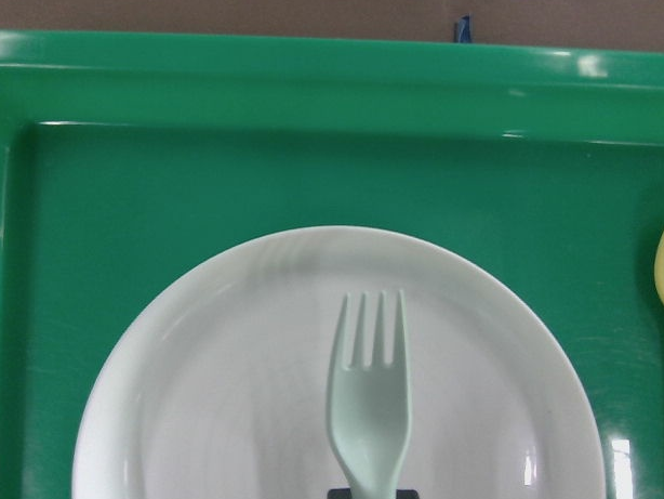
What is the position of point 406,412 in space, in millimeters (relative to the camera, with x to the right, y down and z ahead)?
(23, 50, 154)

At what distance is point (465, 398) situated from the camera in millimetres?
191

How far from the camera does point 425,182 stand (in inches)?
7.90

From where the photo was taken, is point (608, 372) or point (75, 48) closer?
point (75, 48)

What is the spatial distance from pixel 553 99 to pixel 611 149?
4.4 centimetres

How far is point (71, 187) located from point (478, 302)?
165 mm

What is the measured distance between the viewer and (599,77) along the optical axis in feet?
0.556

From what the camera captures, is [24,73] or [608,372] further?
[608,372]

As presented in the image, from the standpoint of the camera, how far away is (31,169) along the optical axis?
0.658ft

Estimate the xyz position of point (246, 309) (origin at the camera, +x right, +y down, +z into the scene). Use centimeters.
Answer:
(-3.3, 2.3, 19.1)

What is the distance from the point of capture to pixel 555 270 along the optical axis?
7.82 inches

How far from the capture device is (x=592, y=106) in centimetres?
18.0

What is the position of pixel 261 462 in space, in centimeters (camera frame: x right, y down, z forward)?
(-2.7, 8.0, 19.0)

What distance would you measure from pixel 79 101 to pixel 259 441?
144 mm

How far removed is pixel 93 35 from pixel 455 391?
182 millimetres

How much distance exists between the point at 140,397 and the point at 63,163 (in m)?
0.097

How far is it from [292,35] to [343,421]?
0.151 metres

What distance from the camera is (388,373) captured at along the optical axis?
0.160 meters

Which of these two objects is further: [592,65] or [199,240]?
[199,240]

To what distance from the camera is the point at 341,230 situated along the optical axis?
0.600 ft

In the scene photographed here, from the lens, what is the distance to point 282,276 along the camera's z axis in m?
0.190
